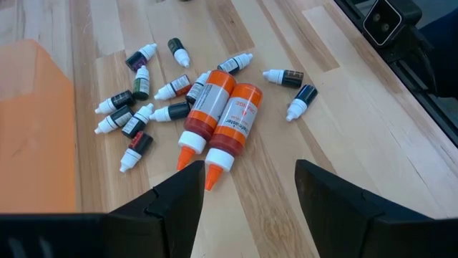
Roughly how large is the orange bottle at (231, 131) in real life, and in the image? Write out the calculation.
True size ≈ 12.1 cm
Edges: (206, 189), (253, 85)
Size in the image = √((253 − 206)² + (189 − 85)²) = 114 px
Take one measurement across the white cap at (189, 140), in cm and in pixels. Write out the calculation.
True size ≈ 2.6 cm
Edges: (180, 137), (204, 146)
Size in the image = √((204 − 180)² + (146 − 137)²) = 26 px
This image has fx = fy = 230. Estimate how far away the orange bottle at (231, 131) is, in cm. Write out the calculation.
Depth = focal length × true size ÷ size in the image = 230 × 12.1 ÷ 114 = 24.4 cm
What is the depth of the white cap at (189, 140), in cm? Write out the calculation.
Depth = focal length × true size ÷ size in the image = 230 × 2.6 ÷ 26 = 23.0 cm
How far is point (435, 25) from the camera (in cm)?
27.3
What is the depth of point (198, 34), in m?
0.342
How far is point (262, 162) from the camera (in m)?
0.253
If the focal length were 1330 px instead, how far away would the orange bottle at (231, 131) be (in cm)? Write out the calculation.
Depth = focal length × true size ÷ size in the image = 1330 × 12.1 ÷ 114 = 141.2 cm
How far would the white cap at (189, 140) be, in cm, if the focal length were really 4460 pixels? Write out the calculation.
Depth = focal length × true size ÷ size in the image = 4460 × 2.6 ÷ 26 = 446.0 cm
